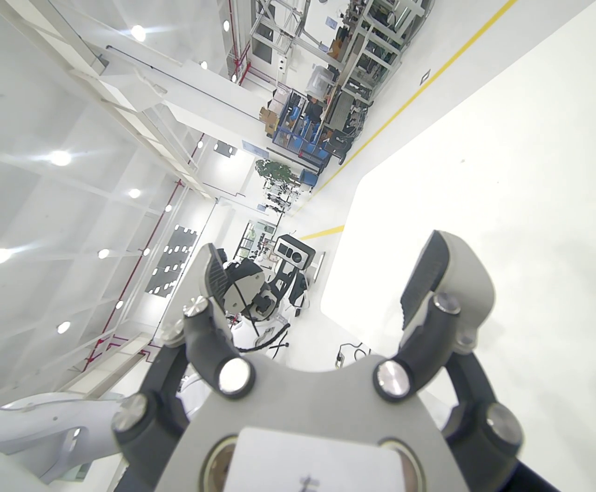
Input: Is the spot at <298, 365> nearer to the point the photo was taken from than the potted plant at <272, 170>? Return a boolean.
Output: true
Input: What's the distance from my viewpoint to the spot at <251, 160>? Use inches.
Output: Estimated at 302.1 in.
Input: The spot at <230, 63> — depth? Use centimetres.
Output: Looks like 685.9 cm.
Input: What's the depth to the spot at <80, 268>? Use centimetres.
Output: It's roughly 545.6 cm from the lens.
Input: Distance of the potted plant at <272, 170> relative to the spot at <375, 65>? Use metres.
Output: About 3.635 m.
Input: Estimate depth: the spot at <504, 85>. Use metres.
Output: It's 0.386 m away.
